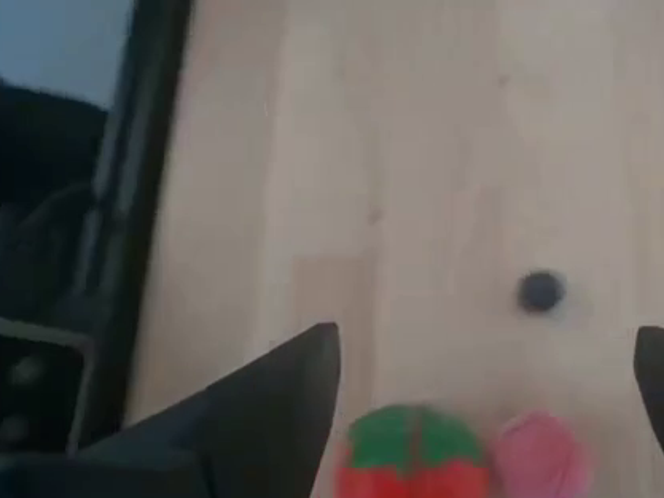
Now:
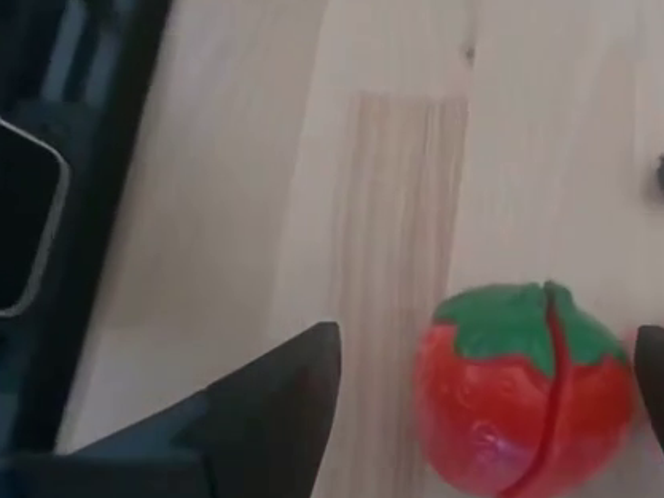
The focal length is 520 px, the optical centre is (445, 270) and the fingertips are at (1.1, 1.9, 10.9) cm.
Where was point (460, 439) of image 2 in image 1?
out of view
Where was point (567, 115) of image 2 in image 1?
[451, 255]
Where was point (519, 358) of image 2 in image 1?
[388, 466]
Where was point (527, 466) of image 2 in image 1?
out of view
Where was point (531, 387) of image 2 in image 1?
[397, 485]
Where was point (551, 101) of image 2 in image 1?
[439, 246]
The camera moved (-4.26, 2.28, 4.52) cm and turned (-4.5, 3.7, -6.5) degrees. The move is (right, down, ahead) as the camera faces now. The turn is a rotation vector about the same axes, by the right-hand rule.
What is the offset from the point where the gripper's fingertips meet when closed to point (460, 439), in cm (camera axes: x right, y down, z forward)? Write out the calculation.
Match in image 1: out of view, so can't triangulate
Depth ≈ 9.7 cm
Right of the camera = (x − centre x) × depth / focal length = (460 − 445) × 9.7 / 520 = 0.3 cm
Down from the camera = (y − centre y) × depth / focal length = (439 − 270) × 9.7 / 520 = 3.2 cm
Offset = (right, down, depth) − fingertips = (0.3, 3.2, 9.7) − (1.1, 1.9, 10.9) = (-0.8, 1.3, -1.2) cm
Between the fingers? yes
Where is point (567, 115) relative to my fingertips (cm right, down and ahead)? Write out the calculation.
Match in image 1: (451, 255)
Lens distortion: small
With the camera's turn undone = (451, 255) rotated by (4.5, -3.7, 6.5) degrees = (421, 213)
Disparity in x = 421 − 567 = -146 px
Pixels from centre = 421 − 445 = -24 px
Depth = (focal length × move right − pixels from centre × move ahead) / disparity = (520 × (-4.26) − (-24) × 4.52) / (-146) = (-2215.2 − (-108.48)) / (-146) = -2106.72 / (-146) = 14.4 cm
Right of the camera = (x − centre x) × depth / focal length = (567 − 445) × 14.4 / 520 = 3.4 cm
Down from the camera = (y − centre y) × depth / focal length = (115 − 270) × 14.4 / 520 = -4.3 cm
Offset = (right, down, depth) − fingertips = (3.4, -4.3, 14.4) − (1.1, 1.9, 10.9) = (2.3, -6.2, 3.5) cm
Between the fingers? no
